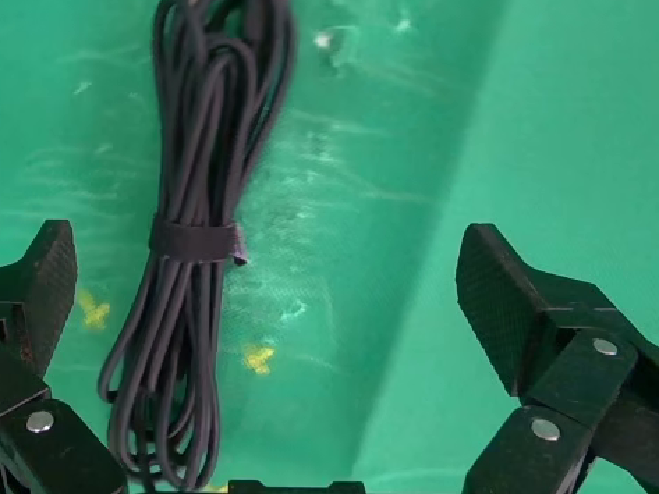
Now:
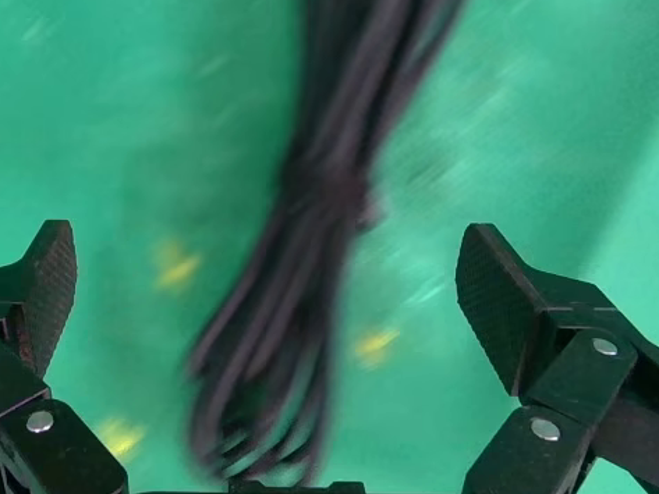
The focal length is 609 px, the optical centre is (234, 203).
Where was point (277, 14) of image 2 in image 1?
[147, 105]
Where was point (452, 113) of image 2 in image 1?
[294, 169]
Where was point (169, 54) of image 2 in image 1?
[68, 143]
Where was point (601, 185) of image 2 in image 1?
[422, 215]
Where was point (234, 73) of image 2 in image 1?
[119, 153]
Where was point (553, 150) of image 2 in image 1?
[380, 191]
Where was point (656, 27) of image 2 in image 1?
[448, 86]
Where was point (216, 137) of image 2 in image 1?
[111, 203]
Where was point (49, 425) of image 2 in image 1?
on the gripper
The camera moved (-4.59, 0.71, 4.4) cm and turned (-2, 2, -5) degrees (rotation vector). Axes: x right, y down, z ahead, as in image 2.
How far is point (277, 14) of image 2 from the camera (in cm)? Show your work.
Match in image 1: (147, 105)
Lens distortion: small
With the camera's turn undone = (147, 105) rotated by (2, -2, 5) degrees = (135, 74)
Shift in x = 135 - 277 = -142 px
Pixels from centre = 135 - 234 = -99 px
Depth = (focal length * move right - pixels from centre * move ahead) / shift = (609 * (-4.59) - (-99) * 4.4) / (-142) = (-2795.31 - (-435.6)) / (-142) = -2359.71 / (-142) = 16.6 cm
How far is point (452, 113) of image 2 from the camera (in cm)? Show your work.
Match in image 1: (294, 169)
Lens distortion: small
With the camera's turn undone = (294, 169) rotated by (2, -2, 5) degrees = (276, 152)
Shift in x = 276 - 452 = -176 px
Pixels from centre = 276 - 234 = 42 px
Depth = (focal length * move right - pixels from centre * move ahead) / shift = (609 * (-4.59) - 42 * 4.4) / (-176) = (-2795.31 - 184.8) / (-176) = -2980.11 / (-176) = 16.9 cm
